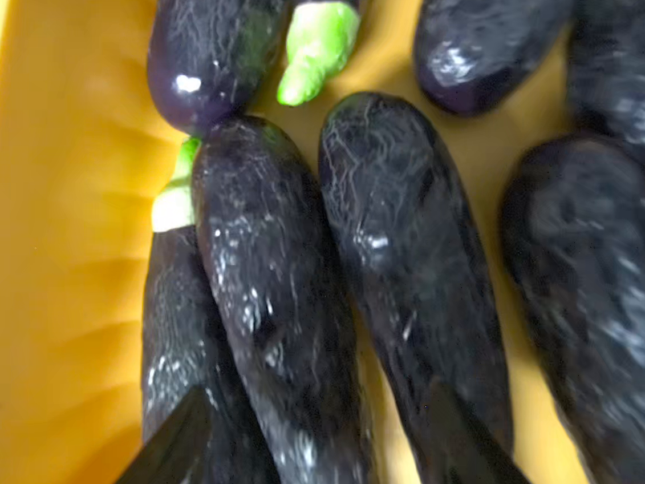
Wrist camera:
> If the robot turned its wrist camera as little as possible so that the dark purple eggplant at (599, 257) just slipped out of view, would it turn right or left? Format: JSON
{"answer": "left"}
> Which way, right or left, should the robot turn its wrist to bring the dark purple eggplant to the middle of the picture? Format: JSON
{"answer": "right"}
